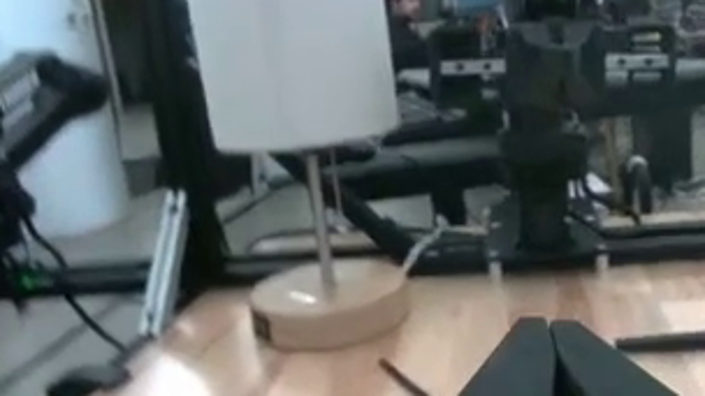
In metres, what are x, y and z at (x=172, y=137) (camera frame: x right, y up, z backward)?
(-0.173, 0.059, -0.787)

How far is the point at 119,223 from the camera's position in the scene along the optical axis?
454.4 centimetres

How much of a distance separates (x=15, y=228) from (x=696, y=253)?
73.9 centimetres

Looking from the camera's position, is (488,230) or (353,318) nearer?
(353,318)

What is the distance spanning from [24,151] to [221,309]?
28.7cm

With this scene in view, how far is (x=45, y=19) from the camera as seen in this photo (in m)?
4.295

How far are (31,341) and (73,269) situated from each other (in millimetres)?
158

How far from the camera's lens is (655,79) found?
54.8 cm

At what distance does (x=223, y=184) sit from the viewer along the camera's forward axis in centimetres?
81.9

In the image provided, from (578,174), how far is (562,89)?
0.225m

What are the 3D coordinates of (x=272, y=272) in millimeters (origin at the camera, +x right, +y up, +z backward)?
(-80, -79, -816)

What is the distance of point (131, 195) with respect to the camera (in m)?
4.572

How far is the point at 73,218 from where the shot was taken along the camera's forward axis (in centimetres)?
441.7

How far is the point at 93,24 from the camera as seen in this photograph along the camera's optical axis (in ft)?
14.633

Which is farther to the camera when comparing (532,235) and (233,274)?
(233,274)

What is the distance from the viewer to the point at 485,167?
1.082 metres

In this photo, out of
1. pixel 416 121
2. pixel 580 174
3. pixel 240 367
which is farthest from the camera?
pixel 416 121

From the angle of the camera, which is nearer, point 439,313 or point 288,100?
point 288,100

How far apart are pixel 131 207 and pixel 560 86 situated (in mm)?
4287

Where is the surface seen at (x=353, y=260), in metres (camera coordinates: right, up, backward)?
(0.004, -0.062, -0.749)

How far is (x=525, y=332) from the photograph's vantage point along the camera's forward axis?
0.098 meters

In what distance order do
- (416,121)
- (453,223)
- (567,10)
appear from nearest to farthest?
(567,10) < (453,223) < (416,121)

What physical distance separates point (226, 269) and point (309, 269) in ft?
0.436
